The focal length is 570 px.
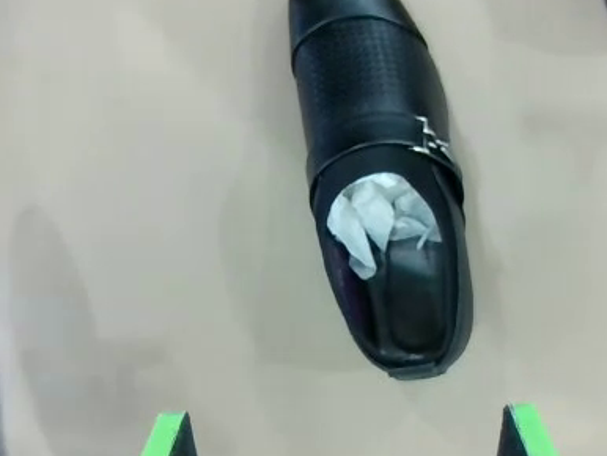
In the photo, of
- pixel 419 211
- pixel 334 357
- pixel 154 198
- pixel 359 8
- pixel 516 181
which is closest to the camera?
pixel 419 211

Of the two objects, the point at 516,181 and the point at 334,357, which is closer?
the point at 516,181

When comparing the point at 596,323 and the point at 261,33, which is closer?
the point at 596,323

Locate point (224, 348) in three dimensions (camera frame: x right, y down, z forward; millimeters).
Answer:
(-57, 86, 402)

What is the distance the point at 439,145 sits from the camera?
28.7 centimetres

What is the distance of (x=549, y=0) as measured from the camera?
0.336 meters

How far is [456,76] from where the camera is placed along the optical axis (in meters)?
0.354

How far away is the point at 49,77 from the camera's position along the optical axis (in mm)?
427

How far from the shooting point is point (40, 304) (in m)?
0.441

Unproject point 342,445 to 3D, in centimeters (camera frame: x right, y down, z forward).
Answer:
(2.6, 15.4, 38.5)

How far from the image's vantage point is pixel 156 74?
404 mm

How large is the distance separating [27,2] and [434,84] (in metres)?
0.352

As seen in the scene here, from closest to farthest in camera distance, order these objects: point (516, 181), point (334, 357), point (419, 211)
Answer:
point (419, 211) < point (516, 181) < point (334, 357)

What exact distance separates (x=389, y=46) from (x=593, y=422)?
282 millimetres

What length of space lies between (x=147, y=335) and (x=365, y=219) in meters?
0.220

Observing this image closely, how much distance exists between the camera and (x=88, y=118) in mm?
420

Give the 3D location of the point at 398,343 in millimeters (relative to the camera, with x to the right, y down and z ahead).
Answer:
(47, 58, 280)

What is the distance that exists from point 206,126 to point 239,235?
8.0 cm

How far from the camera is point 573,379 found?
0.344m

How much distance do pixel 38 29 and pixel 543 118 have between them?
1.310 ft

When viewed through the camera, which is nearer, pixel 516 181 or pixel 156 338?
pixel 516 181

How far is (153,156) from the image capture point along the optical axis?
0.407 m

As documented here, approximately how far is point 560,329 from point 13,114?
456 mm
